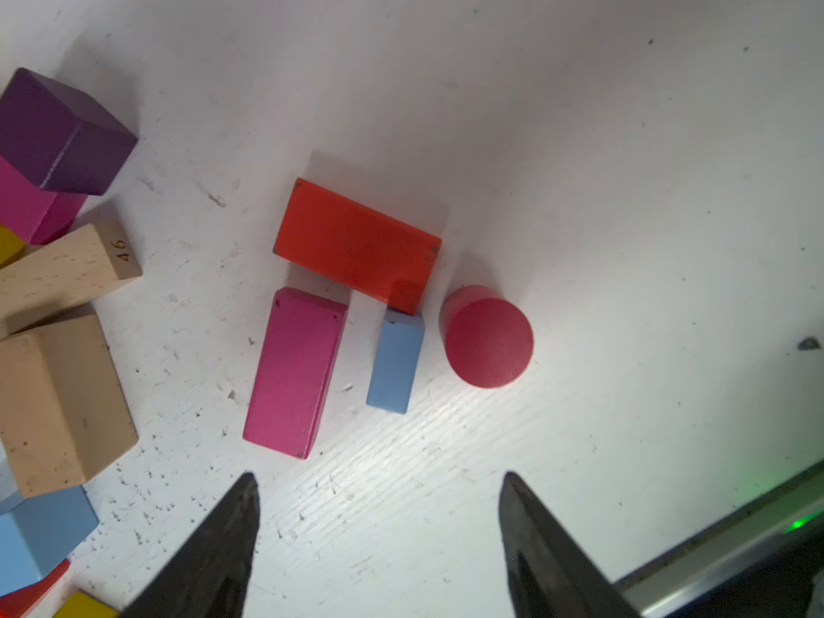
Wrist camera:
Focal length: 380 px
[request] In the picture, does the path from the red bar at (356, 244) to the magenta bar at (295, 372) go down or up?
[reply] down
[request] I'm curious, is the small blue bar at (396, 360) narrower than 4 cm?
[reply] yes
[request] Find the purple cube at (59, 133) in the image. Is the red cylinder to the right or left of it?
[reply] right
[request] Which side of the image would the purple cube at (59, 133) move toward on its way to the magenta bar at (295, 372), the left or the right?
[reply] right
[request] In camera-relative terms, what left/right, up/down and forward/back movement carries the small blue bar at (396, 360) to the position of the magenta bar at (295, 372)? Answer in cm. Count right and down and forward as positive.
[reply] [-3.9, 0.8, 1.9]
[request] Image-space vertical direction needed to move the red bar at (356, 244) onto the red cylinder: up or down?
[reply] down
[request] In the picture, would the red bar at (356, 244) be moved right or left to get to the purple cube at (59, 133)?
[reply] left
